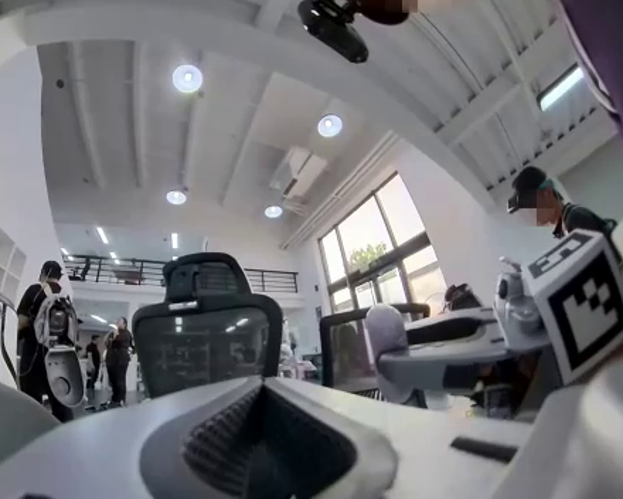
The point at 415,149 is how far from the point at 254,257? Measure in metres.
~5.15 m
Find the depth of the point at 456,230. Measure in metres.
3.45 m.
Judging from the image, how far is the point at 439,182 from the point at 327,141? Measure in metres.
That's roughly 2.78 m.
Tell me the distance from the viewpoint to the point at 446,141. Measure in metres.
1.93 m or so.
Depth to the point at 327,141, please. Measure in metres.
Somewhere near 5.18 m.
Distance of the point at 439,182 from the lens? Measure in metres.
The depth is 3.76 m.
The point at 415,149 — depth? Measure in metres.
It's 4.21 m away.
